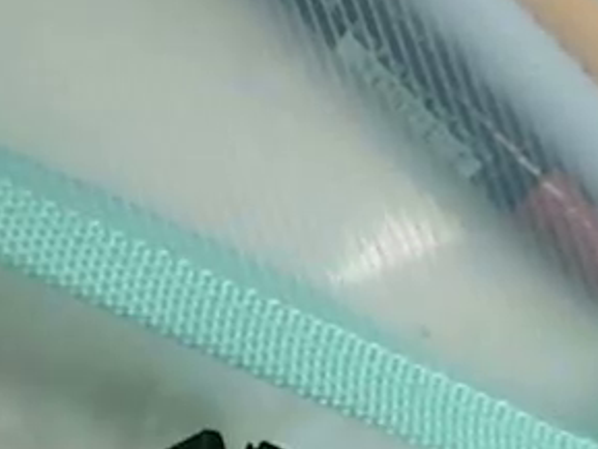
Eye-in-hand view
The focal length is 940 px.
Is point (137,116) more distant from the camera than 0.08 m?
Yes
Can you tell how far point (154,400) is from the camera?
Approx. 0.151 m
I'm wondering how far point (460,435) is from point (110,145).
Approx. 0.073 m
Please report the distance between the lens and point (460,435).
Approx. 0.148 m
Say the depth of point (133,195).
Approx. 0.153 m
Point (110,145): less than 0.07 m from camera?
No
